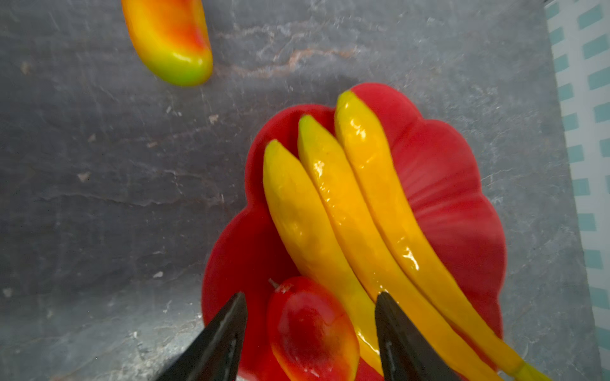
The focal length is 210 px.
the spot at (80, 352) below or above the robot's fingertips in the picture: below
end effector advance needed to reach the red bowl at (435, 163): 128 mm
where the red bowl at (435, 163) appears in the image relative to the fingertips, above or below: above
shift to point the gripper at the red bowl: right 125 mm, then up 14 mm
